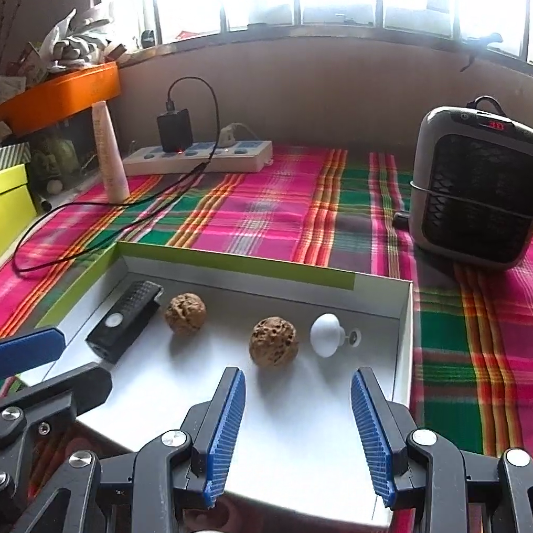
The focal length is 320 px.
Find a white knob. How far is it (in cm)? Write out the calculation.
Pixel: (328, 334)
Edge pixels: (313, 348), (339, 322)
Size in the image = √((339 − 313)² + (348 − 322)²) = 37 px
Actual size ≈ 2.2 cm
Distance = focal length × actual size ÷ size in the image = 320 × 2.2 ÷ 37 = 19.0 cm
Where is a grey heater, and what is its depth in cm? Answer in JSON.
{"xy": [479, 187], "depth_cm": 21.2}
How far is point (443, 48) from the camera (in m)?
0.380
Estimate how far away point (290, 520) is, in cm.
12.9
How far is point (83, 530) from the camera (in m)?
0.042
